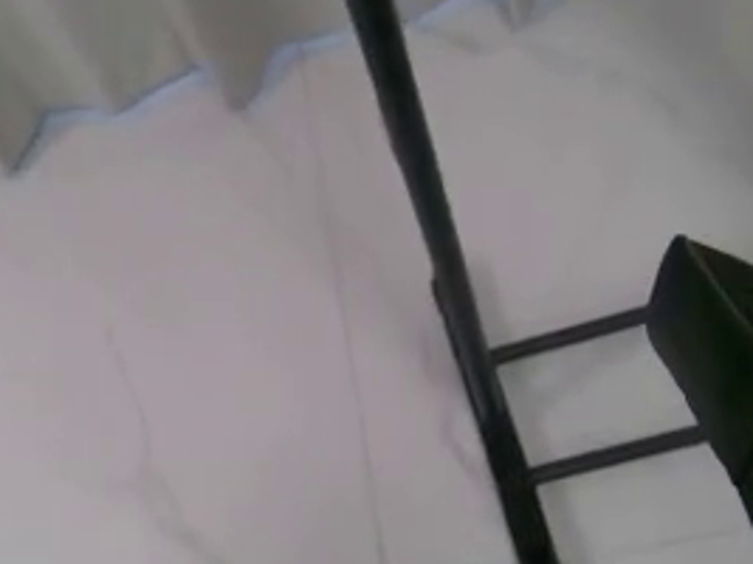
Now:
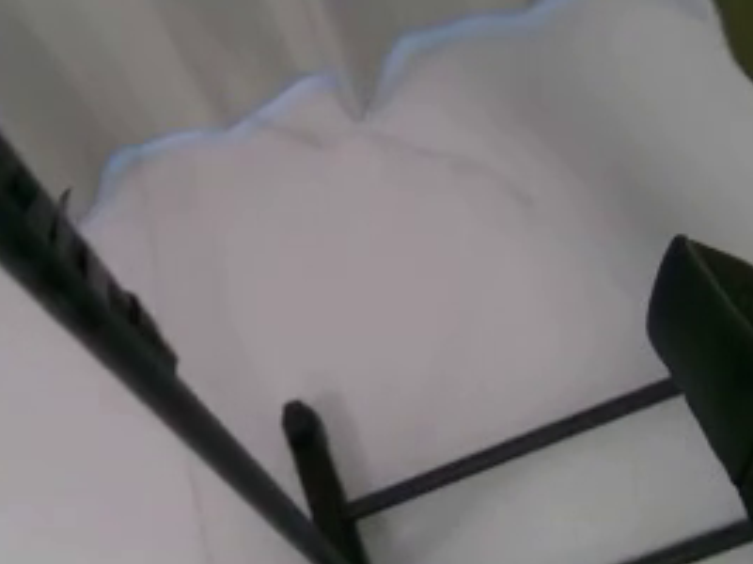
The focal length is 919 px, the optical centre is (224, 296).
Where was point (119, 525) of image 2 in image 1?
[275, 359]
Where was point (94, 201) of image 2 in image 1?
[260, 86]
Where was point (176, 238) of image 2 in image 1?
[335, 122]
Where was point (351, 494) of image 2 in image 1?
[492, 343]
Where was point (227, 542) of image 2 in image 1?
[375, 378]
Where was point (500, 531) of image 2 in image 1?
[629, 382]
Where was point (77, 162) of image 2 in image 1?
[249, 50]
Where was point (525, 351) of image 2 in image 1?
[663, 235]
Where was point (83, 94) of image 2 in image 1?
out of view
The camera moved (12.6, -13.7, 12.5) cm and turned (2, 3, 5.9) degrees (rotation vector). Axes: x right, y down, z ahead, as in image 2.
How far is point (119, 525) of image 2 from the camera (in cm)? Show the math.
Same point in image 1: (275, 359)
Lens distortion: small
Without the rotation = (275, 359) rotated by (-2, -3, -5.9) degrees = (235, 388)
Parallax in y = 388 - 525 = -137 px
Pixels from centre = 388 - 296 = 92 px
Depth = (focal length * move down - pixels from centre * move ahead) / parallax = (919 * (-13.7) - 92 * 12.5) / (-137) = (-12590.3 - 1150) / (-137) = -13740.3 / (-137) = 100.3 cm
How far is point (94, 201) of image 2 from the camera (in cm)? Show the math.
Same point in image 1: (260, 86)
Lens distortion: small
Without the rotation = (260, 86) rotated by (-2, -3, -5.9) degrees = (192, 119)
Parallax in x = 192 - 94 = 98 px
Pixels from centre = 192 - 224 = -32 px
Depth = (focal length * move right - pixels from centre * move ahead) / parallax = (919 * 12.6 - (-32) * 12.5) / 98 = (11579.4 - (-400)) / 98 = 11979.4 / 98 = 122.2 cm
